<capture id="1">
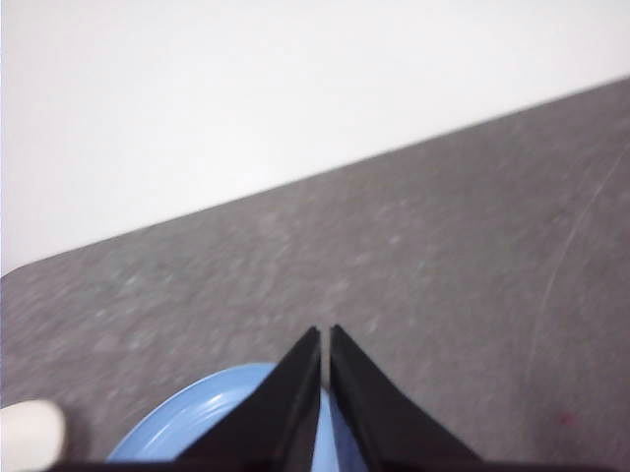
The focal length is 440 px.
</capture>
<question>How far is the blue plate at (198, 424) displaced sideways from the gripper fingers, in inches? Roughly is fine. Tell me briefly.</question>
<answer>Roughly 4 inches to the left.</answer>
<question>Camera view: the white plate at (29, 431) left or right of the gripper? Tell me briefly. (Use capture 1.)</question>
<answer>Confirmed: left.</answer>
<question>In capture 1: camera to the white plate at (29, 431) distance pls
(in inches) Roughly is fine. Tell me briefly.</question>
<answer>About 17 inches.</answer>
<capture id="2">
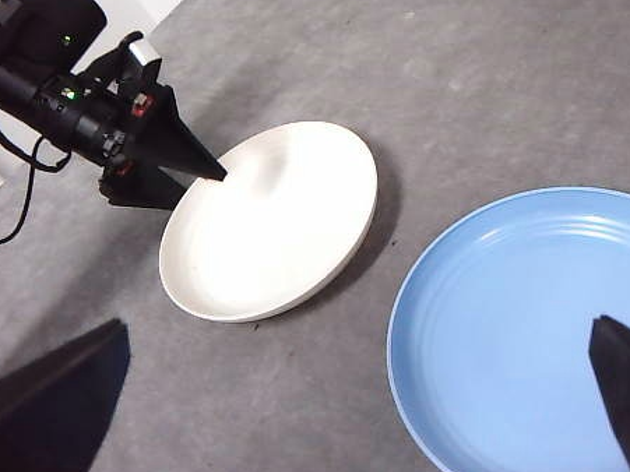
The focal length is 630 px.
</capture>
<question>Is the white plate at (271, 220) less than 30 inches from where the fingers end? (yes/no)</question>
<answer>Yes</answer>
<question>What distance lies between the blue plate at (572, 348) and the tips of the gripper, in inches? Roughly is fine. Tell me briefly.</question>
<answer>approx 11 inches</answer>
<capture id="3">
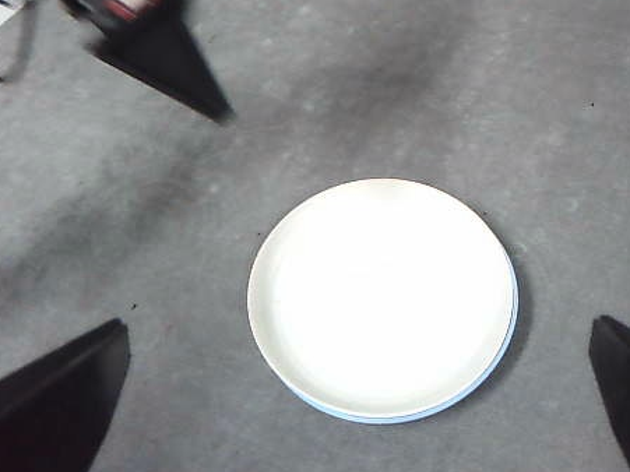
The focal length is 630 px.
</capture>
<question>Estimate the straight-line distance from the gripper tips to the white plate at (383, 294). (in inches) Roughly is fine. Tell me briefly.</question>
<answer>15 inches, roughly.</answer>
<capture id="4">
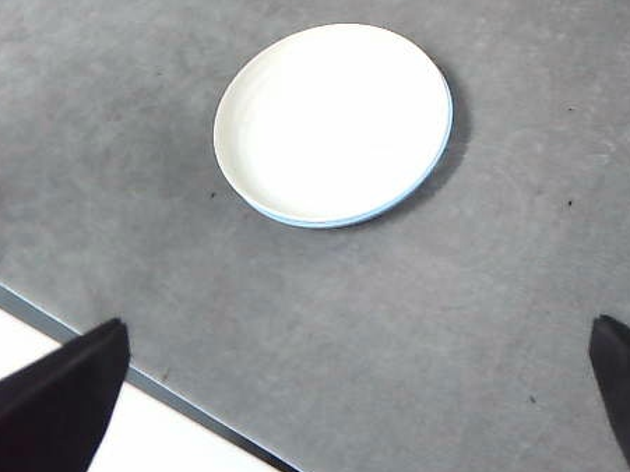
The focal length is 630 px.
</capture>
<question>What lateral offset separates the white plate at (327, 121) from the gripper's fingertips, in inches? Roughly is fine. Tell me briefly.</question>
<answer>Roughly 1 inch to the left.</answer>
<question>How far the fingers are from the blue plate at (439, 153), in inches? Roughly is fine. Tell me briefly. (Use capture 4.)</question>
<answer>Around 15 inches, I'd say.</answer>
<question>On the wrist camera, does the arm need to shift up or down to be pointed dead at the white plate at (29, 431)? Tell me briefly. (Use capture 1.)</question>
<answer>Shift down, then it points at the white plate at (29, 431).</answer>
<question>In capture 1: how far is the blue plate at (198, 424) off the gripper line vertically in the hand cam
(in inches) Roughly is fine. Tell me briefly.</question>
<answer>The blue plate at (198, 424) is 8 inches down.</answer>
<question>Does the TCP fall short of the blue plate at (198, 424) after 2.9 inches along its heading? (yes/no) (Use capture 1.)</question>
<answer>Yes</answer>
